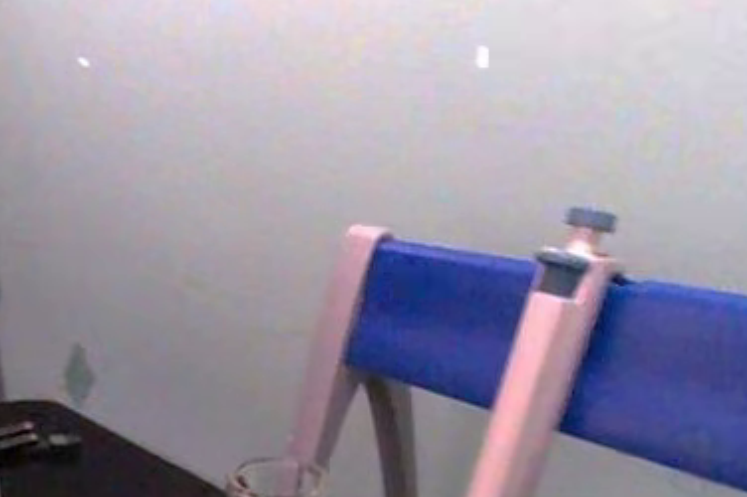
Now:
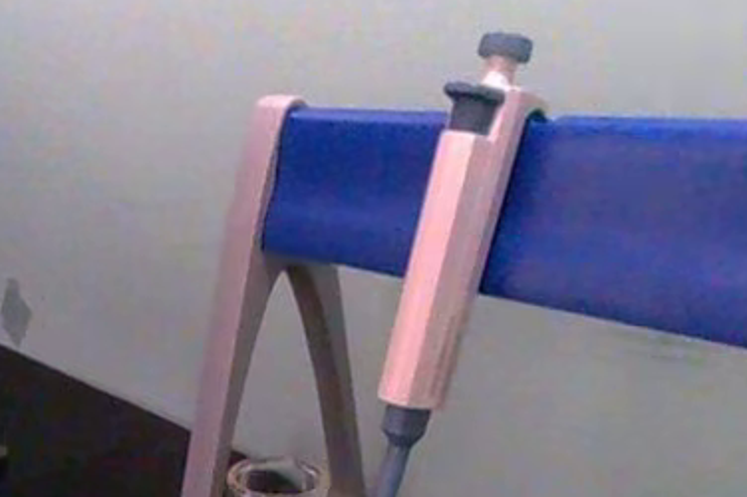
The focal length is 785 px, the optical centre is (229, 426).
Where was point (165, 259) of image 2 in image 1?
[234, 342]
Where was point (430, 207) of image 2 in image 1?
[518, 357]
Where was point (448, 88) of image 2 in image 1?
[540, 256]
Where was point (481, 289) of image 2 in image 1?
[560, 429]
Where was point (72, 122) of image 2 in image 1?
[151, 208]
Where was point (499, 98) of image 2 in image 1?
[585, 267]
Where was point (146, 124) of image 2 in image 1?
[223, 217]
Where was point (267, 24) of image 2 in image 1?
[348, 142]
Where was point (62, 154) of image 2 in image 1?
[138, 235]
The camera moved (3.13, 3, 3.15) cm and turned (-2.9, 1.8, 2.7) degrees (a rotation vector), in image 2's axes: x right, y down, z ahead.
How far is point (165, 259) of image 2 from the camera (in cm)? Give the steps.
Match in image 1: (234, 342)
Lens distortion: small
With the camera's turn undone = (234, 342) rotated by (2.9, -1.8, -2.7) degrees = (204, 302)
Shift in y = 302 - 259 = 43 px
Pixels from centre = 302 - 426 = -124 px
Depth = (focal length · move down - pixels from centre · move ahead) / shift = (785 · 3 - (-124) · 3.15) / 43 = (2355 - (-390.6)) / 43 = 2745.6 / 43 = 63.9 cm
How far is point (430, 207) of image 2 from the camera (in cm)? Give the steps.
Match in image 1: (518, 357)
Lens distortion: small
With the camera's turn undone = (518, 357) rotated by (2.9, -1.8, -2.7) degrees = (488, 305)
Shift in y = 305 - 207 = 98 px
Pixels from centre = 305 - 426 = -121 px
Depth = (focal length · move down - pixels from centre · move ahead) / shift = (785 · 3 - (-121) · 3.15) / 98 = (2355 - (-381.15)) / 98 = 2736.15 / 98 = 27.9 cm
